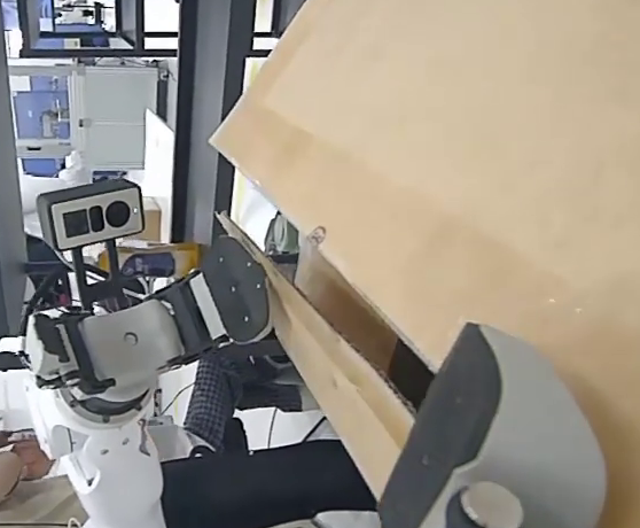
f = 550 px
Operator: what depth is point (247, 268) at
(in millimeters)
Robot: 292
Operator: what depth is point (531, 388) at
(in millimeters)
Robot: 90
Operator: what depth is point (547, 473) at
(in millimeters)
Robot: 82
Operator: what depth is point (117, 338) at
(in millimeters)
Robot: 307
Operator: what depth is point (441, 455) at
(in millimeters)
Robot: 90
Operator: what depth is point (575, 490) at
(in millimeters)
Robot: 81
